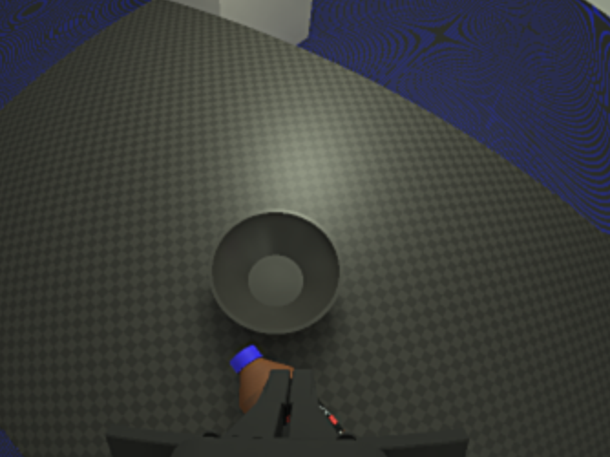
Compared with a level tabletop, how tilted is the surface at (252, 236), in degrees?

~45°

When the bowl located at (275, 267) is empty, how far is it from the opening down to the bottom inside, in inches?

~1.5 inches

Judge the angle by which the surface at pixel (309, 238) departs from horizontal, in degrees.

~48°

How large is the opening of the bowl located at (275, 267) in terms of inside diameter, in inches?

~5.3 inches

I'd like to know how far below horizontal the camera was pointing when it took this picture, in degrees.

~61°

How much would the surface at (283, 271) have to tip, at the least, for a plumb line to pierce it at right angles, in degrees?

~0°

